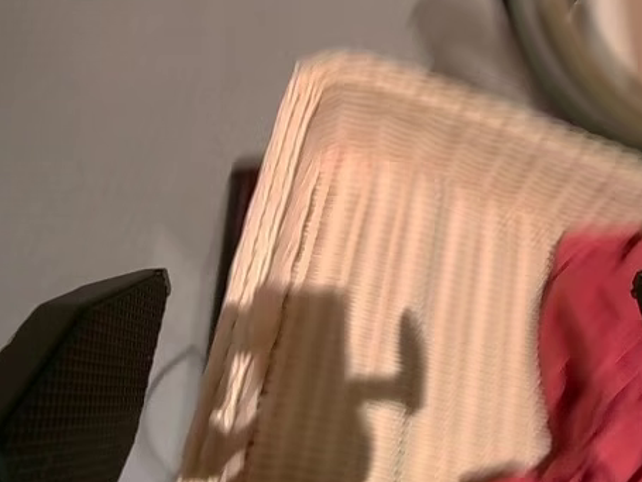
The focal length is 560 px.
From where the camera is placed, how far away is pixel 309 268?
319mm

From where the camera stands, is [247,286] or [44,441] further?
[247,286]

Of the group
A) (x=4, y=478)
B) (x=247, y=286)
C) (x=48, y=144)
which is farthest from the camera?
(x=48, y=144)

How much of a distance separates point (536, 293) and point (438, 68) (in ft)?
1.681

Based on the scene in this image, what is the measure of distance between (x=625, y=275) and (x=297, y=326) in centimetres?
19.7

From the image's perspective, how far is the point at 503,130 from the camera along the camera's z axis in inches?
11.76

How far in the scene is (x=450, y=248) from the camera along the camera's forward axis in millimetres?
345

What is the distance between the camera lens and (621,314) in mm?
308

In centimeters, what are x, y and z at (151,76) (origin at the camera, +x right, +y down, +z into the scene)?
(-22.8, -22.2, 75.0)

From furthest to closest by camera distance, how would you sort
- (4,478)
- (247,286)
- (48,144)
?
(48,144) > (247,286) > (4,478)

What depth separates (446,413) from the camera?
0.321 metres

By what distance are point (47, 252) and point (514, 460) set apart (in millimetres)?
582

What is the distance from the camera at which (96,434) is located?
87mm

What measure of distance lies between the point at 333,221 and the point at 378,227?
29 mm

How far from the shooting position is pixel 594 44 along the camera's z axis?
34.4 cm

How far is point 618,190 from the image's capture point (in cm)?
32.0

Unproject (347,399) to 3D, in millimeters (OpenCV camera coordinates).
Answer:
(15, 88, 308)

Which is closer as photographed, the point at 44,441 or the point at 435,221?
the point at 44,441

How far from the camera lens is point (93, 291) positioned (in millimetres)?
94

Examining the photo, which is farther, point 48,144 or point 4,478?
point 48,144

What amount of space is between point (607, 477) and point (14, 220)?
0.679 meters

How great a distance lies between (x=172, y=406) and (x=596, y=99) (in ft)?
1.766

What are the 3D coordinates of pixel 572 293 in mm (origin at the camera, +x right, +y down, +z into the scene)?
(151, 32, 326)
